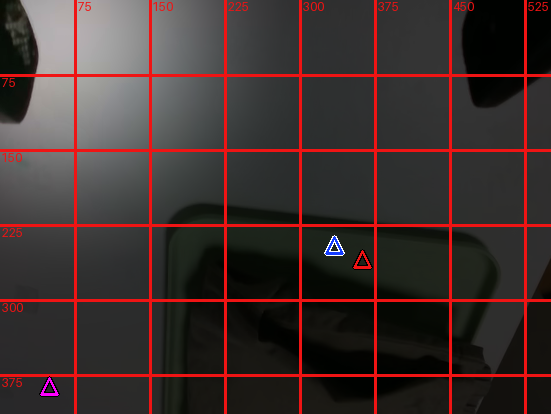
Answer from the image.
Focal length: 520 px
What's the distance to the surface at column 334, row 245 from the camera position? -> ~40.0 cm
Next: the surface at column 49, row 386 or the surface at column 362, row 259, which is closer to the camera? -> The surface at column 362, row 259
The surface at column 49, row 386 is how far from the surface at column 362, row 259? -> ~31.6 cm
